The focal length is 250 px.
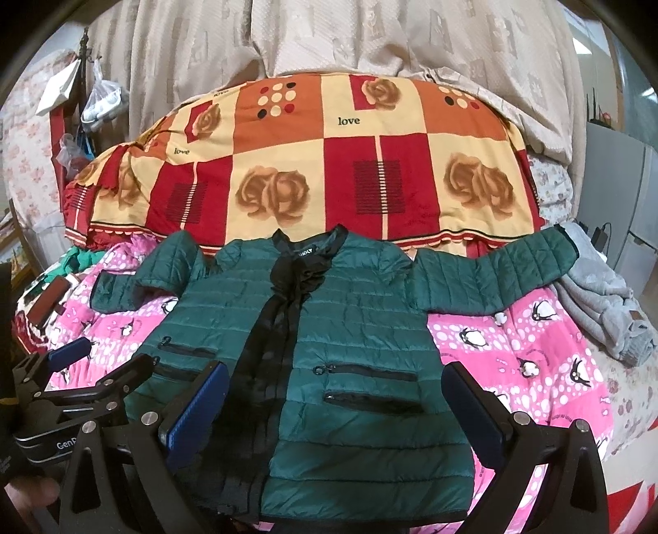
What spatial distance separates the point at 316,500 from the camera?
170mm

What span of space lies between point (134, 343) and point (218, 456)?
11.60 inches

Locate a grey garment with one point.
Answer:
[604, 312]

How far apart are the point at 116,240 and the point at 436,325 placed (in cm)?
83.5

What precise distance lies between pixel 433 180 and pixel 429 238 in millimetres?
146

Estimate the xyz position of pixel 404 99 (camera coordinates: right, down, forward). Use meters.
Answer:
(0.193, -0.514, 0.517)

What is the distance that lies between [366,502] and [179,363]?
0.978 ft

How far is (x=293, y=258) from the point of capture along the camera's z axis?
0.557 meters

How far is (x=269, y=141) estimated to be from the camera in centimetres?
59.0

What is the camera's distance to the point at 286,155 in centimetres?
59.1

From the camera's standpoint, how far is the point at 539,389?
0.911 ft

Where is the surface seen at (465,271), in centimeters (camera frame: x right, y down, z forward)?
(29.2, -4.3, 49.9)

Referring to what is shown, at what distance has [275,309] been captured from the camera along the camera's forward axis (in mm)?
397

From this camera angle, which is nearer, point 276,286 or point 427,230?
point 276,286

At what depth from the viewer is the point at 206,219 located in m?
0.630

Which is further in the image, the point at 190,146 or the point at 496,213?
the point at 190,146

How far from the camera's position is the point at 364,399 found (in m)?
0.272

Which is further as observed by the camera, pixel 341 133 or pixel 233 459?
pixel 341 133
